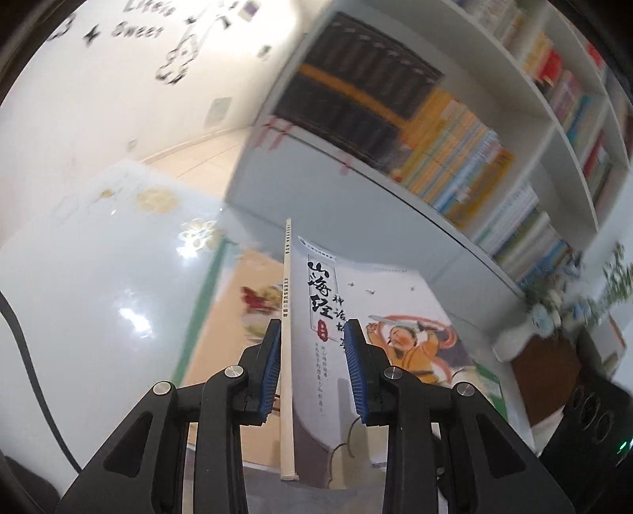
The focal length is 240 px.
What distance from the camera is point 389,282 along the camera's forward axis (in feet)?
0.713

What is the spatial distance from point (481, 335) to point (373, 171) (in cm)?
61.5

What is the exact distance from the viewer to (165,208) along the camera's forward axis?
338 millimetres

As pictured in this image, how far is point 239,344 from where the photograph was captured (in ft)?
0.625

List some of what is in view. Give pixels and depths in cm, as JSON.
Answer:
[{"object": "blurred orange-covered book", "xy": [253, 301], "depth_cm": 23.3}, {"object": "storybook", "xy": [379, 316], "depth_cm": 17.4}]

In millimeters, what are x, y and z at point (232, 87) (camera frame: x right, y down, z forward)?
(-948, -2048, 2166)

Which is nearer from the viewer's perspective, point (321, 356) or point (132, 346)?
point (321, 356)

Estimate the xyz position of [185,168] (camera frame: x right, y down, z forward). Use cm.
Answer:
(-114.6, -85.3, 183.8)

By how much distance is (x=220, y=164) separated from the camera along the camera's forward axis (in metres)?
2.196

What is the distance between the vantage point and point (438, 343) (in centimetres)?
16.9

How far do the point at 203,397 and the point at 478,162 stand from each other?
0.568 m

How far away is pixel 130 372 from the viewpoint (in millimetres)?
157

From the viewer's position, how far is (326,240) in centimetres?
47.9

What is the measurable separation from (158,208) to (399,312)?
1.237ft

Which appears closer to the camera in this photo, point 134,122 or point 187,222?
point 187,222

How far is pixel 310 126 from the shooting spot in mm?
361

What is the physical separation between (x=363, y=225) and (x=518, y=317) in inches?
25.63

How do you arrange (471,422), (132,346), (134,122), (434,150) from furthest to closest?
1. (134,122)
2. (434,150)
3. (132,346)
4. (471,422)
